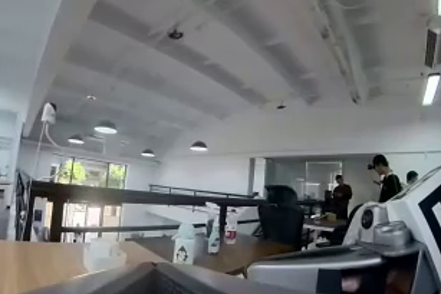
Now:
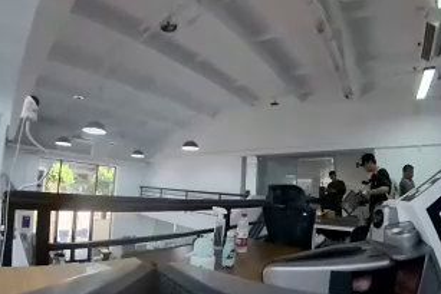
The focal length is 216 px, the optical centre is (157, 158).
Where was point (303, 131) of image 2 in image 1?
[311, 134]
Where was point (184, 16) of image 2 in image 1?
[192, 23]
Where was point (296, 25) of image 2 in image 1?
[302, 30]
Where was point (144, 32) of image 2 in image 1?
[154, 37]
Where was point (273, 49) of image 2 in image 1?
[280, 54]
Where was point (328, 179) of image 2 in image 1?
[335, 184]
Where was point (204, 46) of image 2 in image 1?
[213, 50]
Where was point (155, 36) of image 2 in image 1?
[165, 41]
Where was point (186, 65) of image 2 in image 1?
[195, 68]
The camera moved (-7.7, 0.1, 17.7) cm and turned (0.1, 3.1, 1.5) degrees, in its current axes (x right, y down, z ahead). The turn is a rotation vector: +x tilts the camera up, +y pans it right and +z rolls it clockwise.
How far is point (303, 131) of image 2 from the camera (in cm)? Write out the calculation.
Same point in image 1: (311, 134)
Lens distortion: too large to triangulate
Estimated depth ≈ 479.3 cm
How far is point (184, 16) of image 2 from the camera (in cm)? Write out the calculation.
Same point in image 1: (192, 23)
Lens distortion: too large to triangulate
Estimated depth ≈ 288.8 cm
